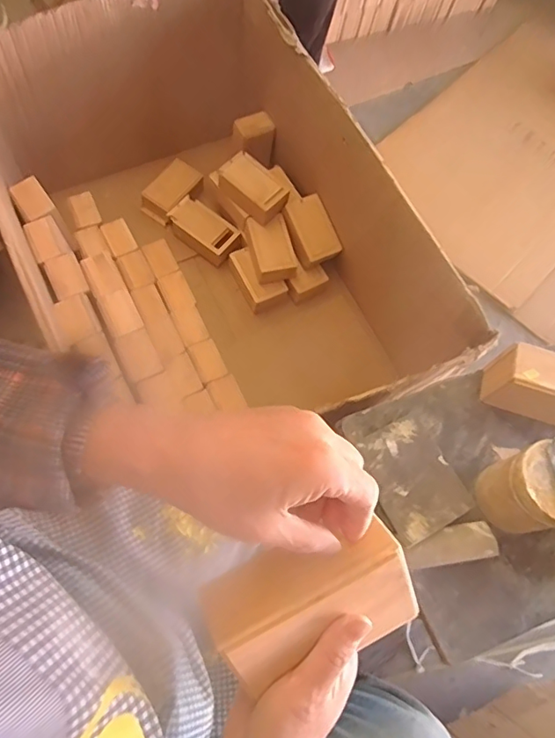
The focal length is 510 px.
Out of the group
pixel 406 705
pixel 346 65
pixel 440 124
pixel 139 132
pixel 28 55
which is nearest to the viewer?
pixel 406 705

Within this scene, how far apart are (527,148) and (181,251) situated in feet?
2.943

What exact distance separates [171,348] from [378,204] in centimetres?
42.4

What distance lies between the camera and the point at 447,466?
58.3 centimetres

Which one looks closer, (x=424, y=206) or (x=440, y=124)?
(x=424, y=206)

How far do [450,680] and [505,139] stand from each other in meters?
1.216

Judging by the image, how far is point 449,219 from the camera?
1191 mm

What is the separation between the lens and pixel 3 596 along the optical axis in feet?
0.764

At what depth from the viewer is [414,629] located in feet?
2.805

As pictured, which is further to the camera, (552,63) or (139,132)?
(552,63)

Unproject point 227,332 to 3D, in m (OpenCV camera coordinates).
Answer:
(-0.107, -0.076, 1.081)

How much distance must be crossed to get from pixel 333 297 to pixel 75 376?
847mm

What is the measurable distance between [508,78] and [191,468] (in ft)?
4.976

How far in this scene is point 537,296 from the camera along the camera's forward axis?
115.2 centimetres

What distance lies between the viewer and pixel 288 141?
3.746ft

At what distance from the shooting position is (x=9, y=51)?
2.831 feet

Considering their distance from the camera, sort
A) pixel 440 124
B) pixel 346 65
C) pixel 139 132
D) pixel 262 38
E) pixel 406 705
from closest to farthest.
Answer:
pixel 406 705 < pixel 262 38 < pixel 139 132 < pixel 440 124 < pixel 346 65

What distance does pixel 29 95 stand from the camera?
0.968m

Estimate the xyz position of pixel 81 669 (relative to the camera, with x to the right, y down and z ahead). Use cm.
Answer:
(-9.2, 14.1, 23.3)

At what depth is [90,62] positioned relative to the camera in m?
0.976

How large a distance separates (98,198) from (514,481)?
1055mm

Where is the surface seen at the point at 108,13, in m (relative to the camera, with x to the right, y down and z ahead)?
(-0.299, -0.627, 0.909)

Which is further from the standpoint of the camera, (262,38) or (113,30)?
(262,38)
